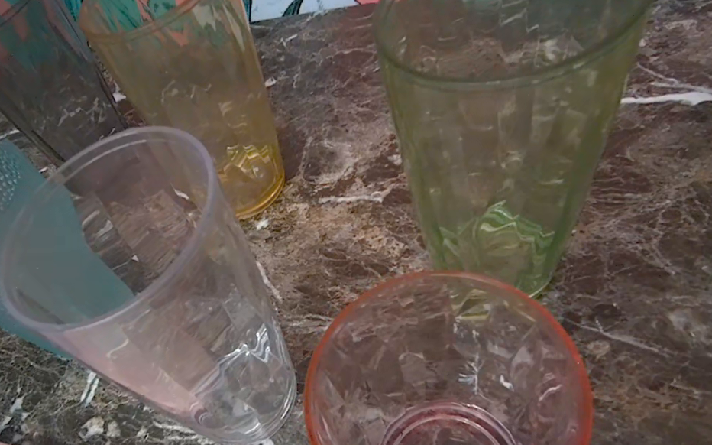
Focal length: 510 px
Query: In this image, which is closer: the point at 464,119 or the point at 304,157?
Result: point at 464,119
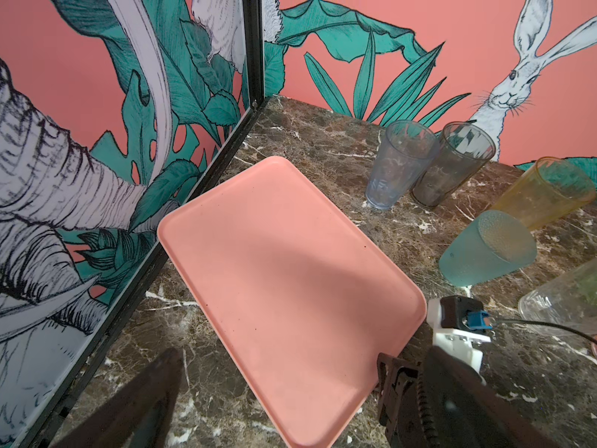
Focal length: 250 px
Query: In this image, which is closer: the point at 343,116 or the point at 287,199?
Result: point at 287,199
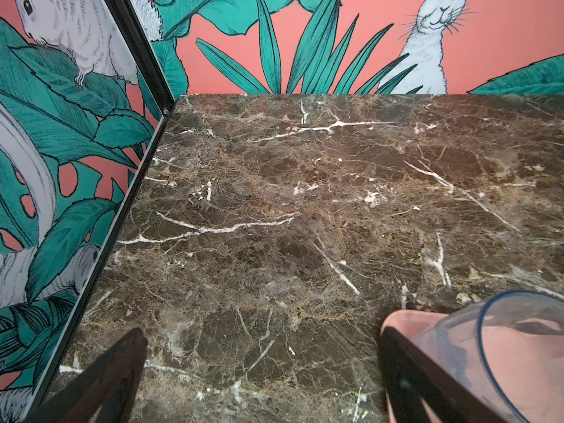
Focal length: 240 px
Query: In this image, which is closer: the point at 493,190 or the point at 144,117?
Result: point at 493,190
